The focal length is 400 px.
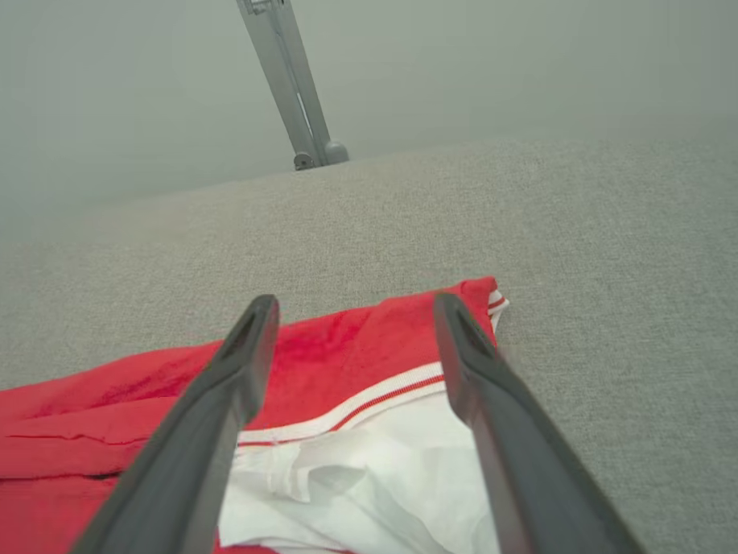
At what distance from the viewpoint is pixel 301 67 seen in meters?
0.633

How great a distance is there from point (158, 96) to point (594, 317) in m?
0.743

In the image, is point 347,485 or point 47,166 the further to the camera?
point 47,166

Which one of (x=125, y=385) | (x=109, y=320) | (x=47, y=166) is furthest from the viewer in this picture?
(x=47, y=166)

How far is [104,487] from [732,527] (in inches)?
11.80

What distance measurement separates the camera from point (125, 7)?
22.34 inches

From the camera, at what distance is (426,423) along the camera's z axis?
0.186 m

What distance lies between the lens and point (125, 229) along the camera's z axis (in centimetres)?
42.1

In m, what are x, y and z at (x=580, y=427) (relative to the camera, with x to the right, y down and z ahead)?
(0.104, 0.074, 0.203)

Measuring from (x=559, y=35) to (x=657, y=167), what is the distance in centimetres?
37.6

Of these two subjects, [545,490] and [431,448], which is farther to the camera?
[431,448]

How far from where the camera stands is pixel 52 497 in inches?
8.37

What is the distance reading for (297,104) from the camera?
67.4cm

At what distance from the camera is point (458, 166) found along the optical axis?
38.0 cm

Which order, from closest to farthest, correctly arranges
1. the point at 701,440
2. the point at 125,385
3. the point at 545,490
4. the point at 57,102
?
the point at 545,490 → the point at 701,440 → the point at 125,385 → the point at 57,102

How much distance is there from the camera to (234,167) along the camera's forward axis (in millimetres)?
768

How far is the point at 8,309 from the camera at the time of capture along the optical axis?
36.1 centimetres

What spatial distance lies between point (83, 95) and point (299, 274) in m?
0.673

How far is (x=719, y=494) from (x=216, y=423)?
0.219 m

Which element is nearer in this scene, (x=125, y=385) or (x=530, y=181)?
(x=125, y=385)

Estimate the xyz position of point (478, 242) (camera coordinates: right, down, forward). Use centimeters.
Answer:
(8.0, -2.5, 29.8)

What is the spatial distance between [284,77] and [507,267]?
0.539 m

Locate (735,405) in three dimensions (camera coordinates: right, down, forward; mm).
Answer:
(177, 62, 198)
